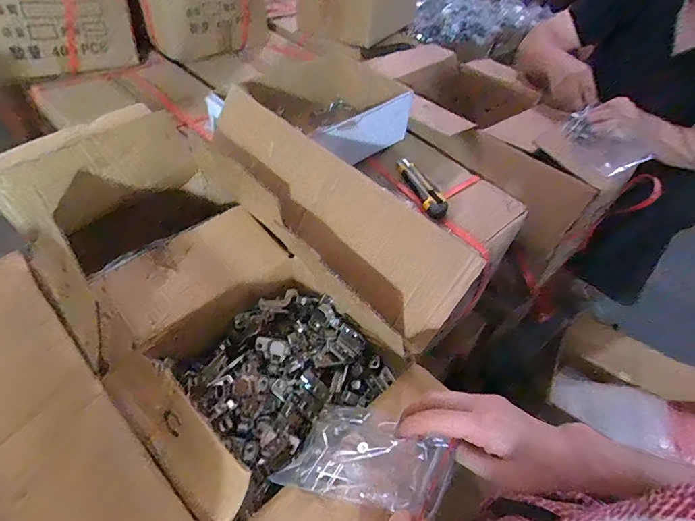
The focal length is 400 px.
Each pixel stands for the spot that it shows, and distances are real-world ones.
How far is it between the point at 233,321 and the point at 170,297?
9.1 centimetres

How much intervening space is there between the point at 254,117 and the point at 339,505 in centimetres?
50.5

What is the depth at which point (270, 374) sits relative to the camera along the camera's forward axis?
57.0 centimetres

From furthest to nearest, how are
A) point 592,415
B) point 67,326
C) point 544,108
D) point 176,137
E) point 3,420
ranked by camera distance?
point 544,108
point 592,415
point 176,137
point 67,326
point 3,420

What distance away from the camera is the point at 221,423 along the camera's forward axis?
50.0 centimetres

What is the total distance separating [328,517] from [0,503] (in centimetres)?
31.9

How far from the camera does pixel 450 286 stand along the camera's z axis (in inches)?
18.61

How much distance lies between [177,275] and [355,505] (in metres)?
0.366

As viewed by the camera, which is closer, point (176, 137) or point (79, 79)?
point (176, 137)

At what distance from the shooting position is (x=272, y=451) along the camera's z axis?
1.671 feet

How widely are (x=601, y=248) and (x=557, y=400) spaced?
0.344 m

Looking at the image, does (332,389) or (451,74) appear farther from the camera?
(451,74)

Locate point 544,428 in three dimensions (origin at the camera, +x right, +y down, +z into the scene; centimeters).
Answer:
(17.5, 14.9, 35.9)

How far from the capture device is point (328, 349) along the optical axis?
0.588 m

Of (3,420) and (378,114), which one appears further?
(378,114)

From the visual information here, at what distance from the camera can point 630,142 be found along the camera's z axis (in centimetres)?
79.1

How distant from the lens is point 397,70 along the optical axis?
3.610ft

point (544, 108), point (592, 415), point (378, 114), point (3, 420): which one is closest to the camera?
point (3, 420)

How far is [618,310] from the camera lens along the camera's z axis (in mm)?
1015

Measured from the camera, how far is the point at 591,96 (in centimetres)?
84.7

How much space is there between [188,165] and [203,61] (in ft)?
1.732

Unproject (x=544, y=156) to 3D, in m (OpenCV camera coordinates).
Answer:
(0.368, -0.194, 0.754)

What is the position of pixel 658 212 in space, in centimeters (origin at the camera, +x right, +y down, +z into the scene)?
(59.4, -9.1, 77.0)
